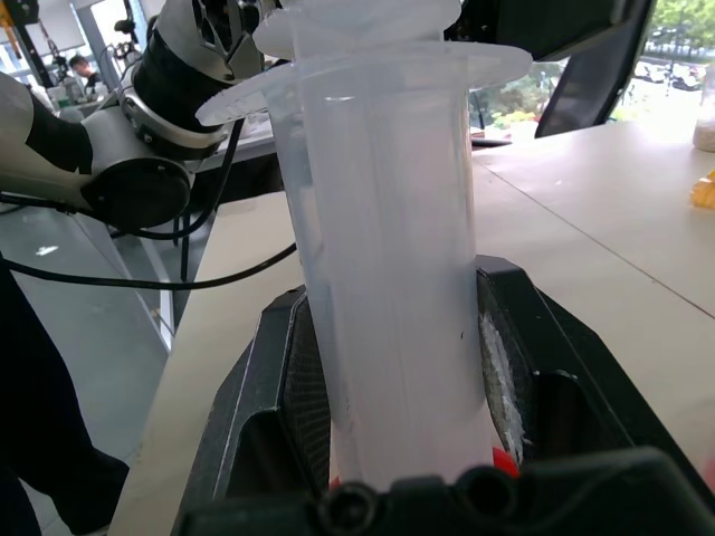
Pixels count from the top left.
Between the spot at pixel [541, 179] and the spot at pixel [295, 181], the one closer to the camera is the spot at pixel [295, 181].
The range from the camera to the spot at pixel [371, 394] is 8.3 cm.
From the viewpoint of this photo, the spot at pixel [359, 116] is 7.0 cm away.
